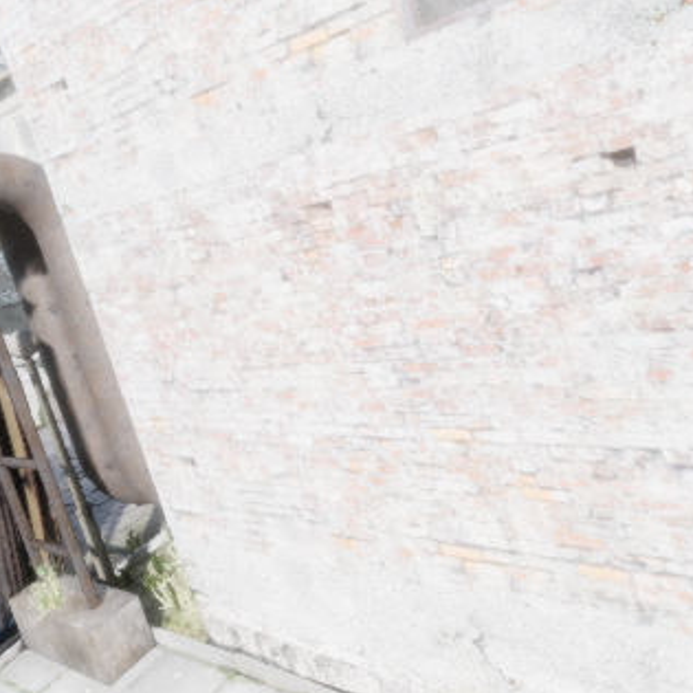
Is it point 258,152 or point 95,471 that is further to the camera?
point 95,471

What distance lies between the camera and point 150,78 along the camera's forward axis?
5.00m

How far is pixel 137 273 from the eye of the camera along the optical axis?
6.02m

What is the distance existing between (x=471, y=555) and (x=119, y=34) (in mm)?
4512

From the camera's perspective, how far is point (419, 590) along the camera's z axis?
5423 mm

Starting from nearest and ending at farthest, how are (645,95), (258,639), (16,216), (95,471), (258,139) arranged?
(645,95) → (258,139) → (258,639) → (16,216) → (95,471)

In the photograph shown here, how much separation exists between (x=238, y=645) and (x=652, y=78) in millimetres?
6301

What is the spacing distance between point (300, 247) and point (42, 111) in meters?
2.99

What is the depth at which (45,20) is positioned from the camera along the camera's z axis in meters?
5.47

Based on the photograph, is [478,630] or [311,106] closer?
[311,106]

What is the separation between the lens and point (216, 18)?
442cm

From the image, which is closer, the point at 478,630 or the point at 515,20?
the point at 515,20

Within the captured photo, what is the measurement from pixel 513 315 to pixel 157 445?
407 cm

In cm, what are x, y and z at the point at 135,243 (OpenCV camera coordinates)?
(-180, -90, 587)

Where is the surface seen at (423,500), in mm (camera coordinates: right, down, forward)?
(518, 1008, 5040)

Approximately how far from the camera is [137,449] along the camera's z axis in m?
7.94

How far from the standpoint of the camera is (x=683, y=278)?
11.2 feet

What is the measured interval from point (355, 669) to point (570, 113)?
485 cm

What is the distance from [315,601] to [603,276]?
3905 mm

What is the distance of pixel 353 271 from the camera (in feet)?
15.1

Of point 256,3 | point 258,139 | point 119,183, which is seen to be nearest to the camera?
point 256,3

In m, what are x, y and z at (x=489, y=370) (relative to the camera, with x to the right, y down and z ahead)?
(0.85, 0.11, 4.29)

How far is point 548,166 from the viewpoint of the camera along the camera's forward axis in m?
3.56
